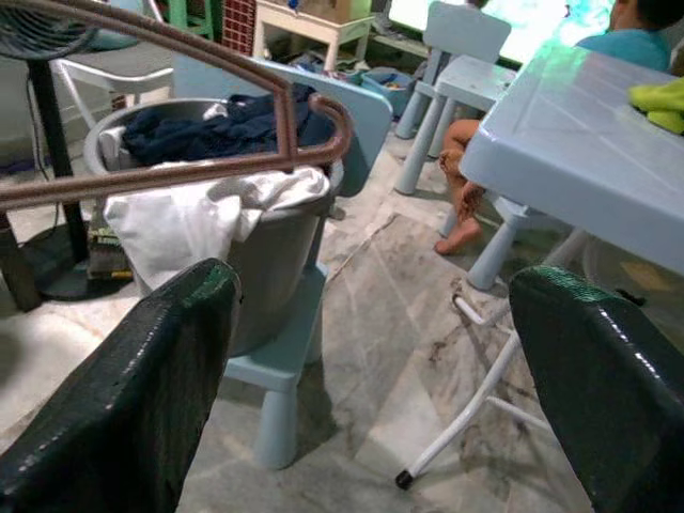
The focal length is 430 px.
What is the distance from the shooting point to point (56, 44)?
2.397 ft

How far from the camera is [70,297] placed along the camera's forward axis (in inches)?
40.44

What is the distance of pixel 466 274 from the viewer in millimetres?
1429

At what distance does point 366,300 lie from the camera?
4.085 ft

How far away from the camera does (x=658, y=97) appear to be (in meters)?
0.533

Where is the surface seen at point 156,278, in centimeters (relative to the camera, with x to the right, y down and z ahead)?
(-19.7, 2.7, 45.8)

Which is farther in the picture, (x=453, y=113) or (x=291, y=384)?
(x=453, y=113)

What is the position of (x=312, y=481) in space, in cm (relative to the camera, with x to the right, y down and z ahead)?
(-5.9, 45.1, 85.0)

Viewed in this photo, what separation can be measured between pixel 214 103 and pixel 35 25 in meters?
0.346

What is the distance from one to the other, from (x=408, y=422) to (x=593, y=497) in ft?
3.207

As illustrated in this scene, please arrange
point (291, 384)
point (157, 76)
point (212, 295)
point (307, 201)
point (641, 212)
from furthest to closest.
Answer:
point (157, 76)
point (291, 384)
point (307, 201)
point (641, 212)
point (212, 295)

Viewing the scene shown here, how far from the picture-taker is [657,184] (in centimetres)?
35.6

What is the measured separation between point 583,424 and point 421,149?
161.7 cm

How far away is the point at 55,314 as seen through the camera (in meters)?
1.002

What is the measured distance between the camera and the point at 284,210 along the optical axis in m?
0.481

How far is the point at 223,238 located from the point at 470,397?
860 millimetres

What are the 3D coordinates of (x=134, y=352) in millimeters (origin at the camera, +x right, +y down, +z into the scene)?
(-30, 14, 61)

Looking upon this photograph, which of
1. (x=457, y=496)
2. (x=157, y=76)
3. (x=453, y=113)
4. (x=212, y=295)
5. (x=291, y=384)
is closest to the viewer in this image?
(x=212, y=295)

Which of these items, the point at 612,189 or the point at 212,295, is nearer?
the point at 212,295

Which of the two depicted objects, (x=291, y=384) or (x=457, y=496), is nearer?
(x=291, y=384)

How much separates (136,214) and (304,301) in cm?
40.9

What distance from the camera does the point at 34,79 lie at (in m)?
0.862

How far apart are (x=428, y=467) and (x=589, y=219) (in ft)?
2.452
